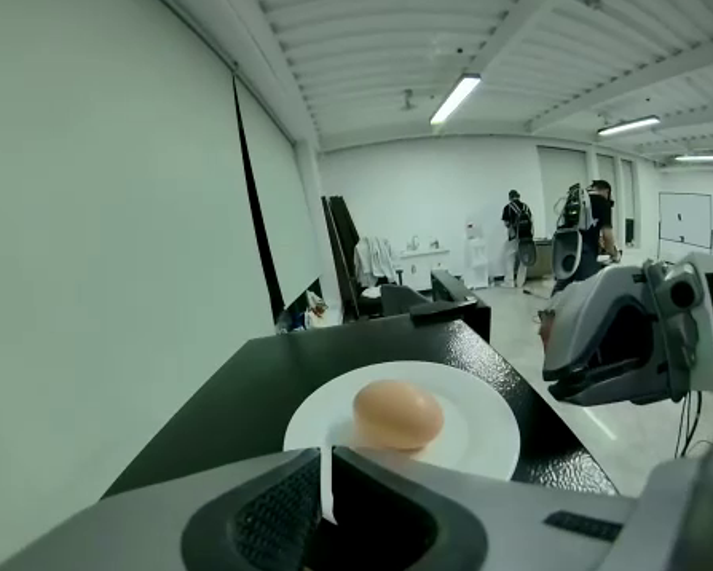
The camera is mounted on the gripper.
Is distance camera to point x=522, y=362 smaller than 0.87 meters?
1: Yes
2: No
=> 2
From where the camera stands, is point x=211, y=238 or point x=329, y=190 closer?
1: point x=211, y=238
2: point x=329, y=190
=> 1
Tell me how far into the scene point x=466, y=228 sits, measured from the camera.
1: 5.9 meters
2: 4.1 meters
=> 2
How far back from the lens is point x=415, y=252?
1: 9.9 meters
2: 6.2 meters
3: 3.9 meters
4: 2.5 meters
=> 3
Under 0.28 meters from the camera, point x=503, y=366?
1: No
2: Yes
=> 2
